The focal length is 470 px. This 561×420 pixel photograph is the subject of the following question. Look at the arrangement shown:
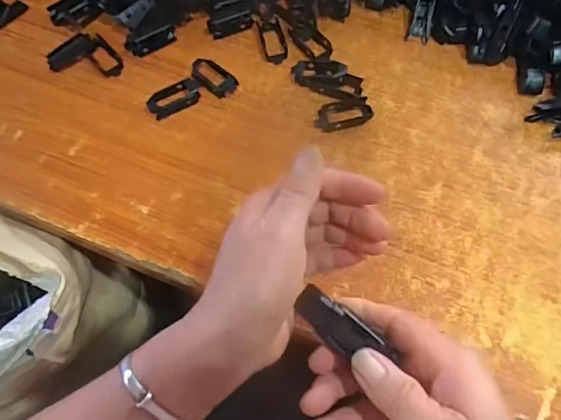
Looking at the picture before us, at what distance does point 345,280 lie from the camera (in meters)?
0.36

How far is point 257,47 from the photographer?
464 millimetres

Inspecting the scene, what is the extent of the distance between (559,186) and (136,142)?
364mm

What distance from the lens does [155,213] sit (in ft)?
1.28

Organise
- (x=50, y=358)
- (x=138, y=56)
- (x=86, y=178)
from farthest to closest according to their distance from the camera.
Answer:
(x=138, y=56) > (x=86, y=178) > (x=50, y=358)

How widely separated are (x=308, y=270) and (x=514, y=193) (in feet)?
0.63

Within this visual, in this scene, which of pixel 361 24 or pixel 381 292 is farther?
pixel 361 24

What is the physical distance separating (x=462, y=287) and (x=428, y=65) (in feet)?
0.71

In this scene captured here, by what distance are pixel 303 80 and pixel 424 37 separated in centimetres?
13.1

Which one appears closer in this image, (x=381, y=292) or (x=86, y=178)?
(x=381, y=292)

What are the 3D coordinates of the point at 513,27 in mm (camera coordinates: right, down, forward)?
(210, -165, 423)

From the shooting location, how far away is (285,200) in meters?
0.26

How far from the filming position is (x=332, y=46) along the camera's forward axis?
457 millimetres

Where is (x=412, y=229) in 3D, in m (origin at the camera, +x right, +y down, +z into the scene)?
(0.105, 0.015, 0.375)

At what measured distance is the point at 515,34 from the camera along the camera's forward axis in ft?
1.39

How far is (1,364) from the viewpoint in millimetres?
323

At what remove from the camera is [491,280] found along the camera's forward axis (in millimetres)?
355

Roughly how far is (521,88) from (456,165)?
103 millimetres

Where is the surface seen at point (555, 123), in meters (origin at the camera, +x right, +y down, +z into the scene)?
(0.240, -0.075, 0.410)

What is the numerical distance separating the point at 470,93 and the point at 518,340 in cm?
22.3

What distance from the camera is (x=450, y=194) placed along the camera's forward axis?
388 millimetres

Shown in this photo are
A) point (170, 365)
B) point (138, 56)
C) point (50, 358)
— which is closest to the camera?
point (170, 365)

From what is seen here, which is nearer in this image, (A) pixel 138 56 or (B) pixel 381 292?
(B) pixel 381 292
